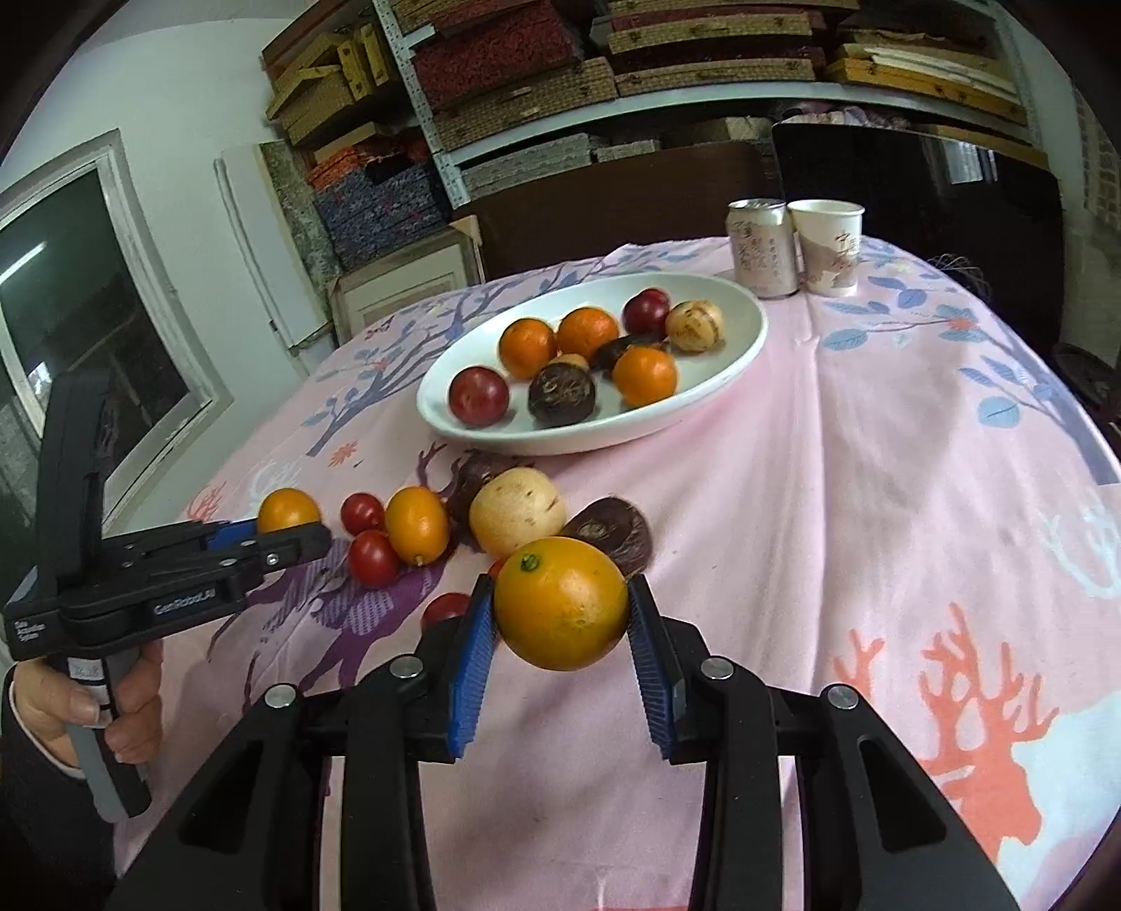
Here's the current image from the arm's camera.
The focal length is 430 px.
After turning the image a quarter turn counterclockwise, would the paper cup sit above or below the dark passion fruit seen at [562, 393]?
Above
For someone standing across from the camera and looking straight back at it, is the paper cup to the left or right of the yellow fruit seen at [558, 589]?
Left
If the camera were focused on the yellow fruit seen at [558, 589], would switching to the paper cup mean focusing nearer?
No
